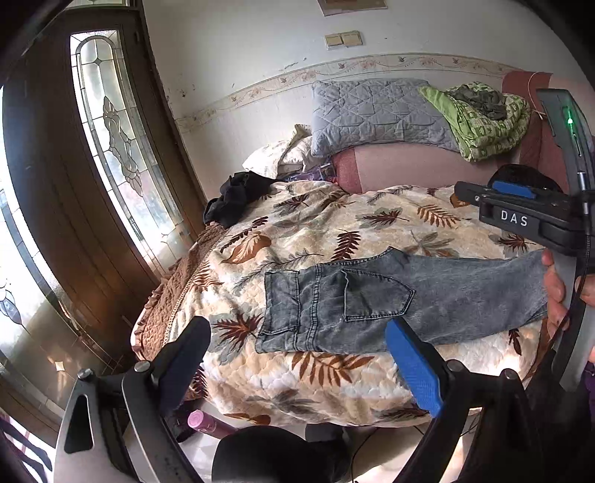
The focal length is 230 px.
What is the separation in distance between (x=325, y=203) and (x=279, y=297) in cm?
47.8

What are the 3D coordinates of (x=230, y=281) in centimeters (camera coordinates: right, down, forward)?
(-16.7, 6.5, 55.6)

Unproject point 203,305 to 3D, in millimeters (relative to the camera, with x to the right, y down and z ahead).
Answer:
(-219, 118, 501)

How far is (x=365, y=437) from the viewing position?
46.4 cm

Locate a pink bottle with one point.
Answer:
[205, 421]

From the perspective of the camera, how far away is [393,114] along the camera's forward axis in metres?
0.691

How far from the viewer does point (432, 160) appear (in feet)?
2.355

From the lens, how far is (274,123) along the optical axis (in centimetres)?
107.1

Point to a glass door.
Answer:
(118, 148)

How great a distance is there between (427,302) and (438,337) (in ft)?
0.270

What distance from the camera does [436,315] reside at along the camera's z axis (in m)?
0.308

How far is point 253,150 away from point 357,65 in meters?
0.748

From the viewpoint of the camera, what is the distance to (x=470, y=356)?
0.251 m

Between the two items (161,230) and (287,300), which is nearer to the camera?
(287,300)

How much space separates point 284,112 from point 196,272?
0.922m

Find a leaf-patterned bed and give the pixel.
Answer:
[334, 230]

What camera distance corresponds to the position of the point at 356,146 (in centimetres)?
81.7

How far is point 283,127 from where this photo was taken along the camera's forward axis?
107.6cm

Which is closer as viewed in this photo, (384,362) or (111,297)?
(384,362)

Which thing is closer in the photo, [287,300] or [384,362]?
[384,362]
